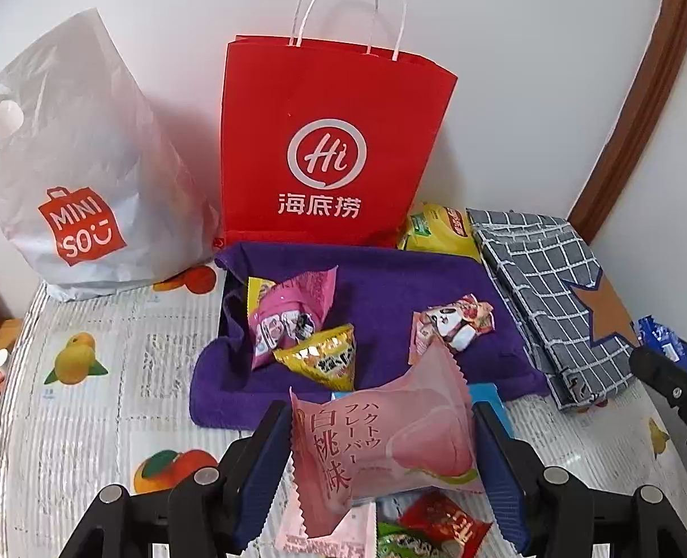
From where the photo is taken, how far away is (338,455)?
0.097 meters

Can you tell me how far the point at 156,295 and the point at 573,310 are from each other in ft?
1.910

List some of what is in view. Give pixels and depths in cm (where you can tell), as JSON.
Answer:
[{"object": "white plastic bag", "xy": [81, 169]}, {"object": "yellow bag", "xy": [437, 229], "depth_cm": 49.2}, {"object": "yellow packet", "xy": [324, 359], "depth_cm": 28.4}, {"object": "folded grey checked cloth", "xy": [551, 299], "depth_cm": 45.4}, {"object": "red-and-white packet", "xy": [457, 325], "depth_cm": 33.2}, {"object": "pink packet", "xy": [288, 316], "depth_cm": 31.2}]

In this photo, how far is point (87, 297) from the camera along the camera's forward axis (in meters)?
0.348

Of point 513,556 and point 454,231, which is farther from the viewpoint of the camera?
point 454,231

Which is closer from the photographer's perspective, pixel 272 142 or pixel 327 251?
pixel 272 142

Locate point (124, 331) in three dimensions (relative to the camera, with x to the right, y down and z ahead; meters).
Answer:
(-0.245, 0.050, 0.328)

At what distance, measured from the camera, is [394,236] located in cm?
44.8

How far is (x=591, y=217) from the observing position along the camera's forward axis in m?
0.604

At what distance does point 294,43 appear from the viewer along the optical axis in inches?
13.20

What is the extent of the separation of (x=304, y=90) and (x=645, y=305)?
694mm

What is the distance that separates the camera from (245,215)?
0.393 meters

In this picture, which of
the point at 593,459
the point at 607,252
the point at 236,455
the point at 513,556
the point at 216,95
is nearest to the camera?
the point at 236,455

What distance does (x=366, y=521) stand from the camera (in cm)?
21.9

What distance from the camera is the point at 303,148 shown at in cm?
34.7

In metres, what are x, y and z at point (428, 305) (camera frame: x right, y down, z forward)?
(0.108, 0.033, 0.430)

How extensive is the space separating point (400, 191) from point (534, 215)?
0.308 meters

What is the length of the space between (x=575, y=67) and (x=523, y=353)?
494mm
